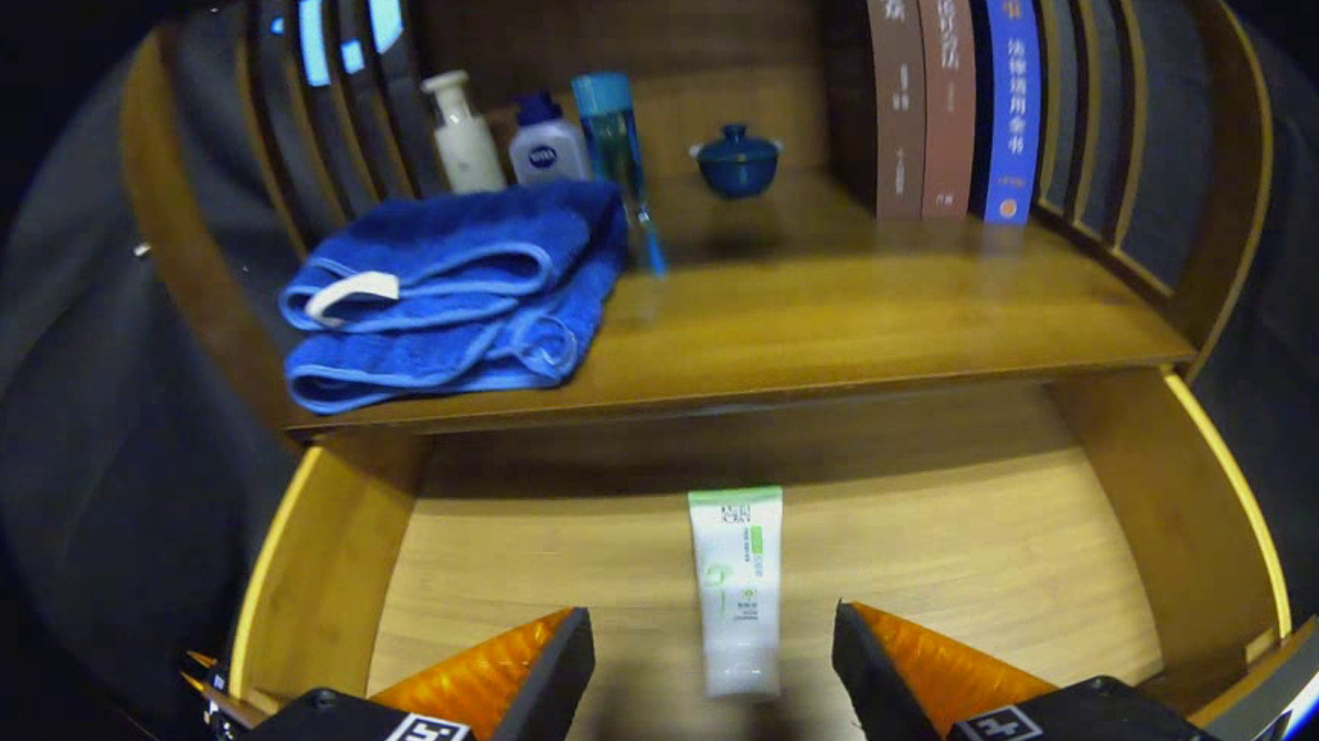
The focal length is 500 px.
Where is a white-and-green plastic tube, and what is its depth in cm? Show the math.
Location: (735, 586)
Edge pixels: (697, 593), (780, 591)
Span in the image = sqrt((780 - 697)**2 + (593 - 591)**2) = 83 px
Actual span ~ 4.3 cm
Depth = focal length * actual span / span in the image = 500 * 4.3 / 83 = 25.9 cm
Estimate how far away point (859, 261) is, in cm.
27.4
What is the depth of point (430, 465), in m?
0.339
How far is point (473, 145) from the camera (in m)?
0.292
